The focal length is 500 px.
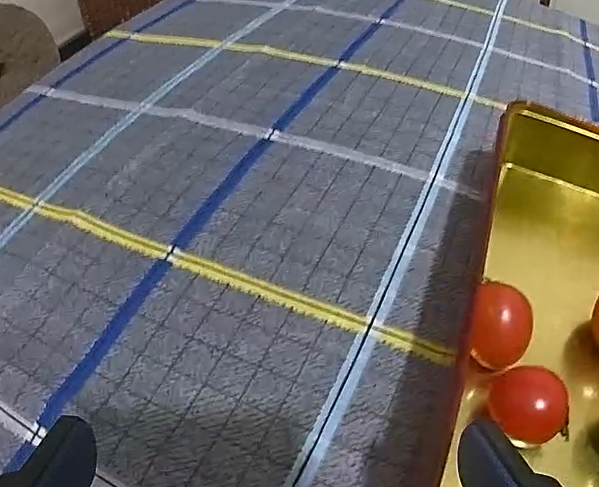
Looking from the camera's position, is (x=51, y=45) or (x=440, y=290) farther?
(x=51, y=45)

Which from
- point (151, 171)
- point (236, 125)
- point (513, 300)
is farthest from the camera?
point (236, 125)

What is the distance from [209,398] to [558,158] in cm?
23.3

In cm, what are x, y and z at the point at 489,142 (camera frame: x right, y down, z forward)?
(12.5, -6.7, 30.3)

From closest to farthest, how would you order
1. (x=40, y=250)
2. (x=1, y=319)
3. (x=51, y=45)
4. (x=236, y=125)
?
(x=1, y=319) → (x=40, y=250) → (x=236, y=125) → (x=51, y=45)

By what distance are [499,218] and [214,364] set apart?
0.548ft

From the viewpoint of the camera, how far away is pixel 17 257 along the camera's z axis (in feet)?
0.782

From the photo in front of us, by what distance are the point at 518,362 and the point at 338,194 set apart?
129mm

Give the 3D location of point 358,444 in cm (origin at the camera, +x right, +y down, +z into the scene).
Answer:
(2.3, 7.5, 17.4)

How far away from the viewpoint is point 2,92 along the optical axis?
128.5 centimetres

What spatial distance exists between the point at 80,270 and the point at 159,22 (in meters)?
0.319

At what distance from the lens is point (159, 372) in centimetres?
19.5

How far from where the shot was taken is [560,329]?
206 millimetres

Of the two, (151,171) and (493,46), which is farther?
(493,46)

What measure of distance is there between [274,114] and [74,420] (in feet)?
0.854

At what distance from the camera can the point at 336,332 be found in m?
0.209

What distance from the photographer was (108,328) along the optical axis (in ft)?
0.687

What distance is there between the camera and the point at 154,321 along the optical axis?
212 mm

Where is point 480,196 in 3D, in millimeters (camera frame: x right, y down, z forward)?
(103, -28, 268)

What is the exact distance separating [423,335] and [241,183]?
131 millimetres

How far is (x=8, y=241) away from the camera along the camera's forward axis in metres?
0.246

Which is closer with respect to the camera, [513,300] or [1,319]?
[513,300]

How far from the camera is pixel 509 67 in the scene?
0.382 m
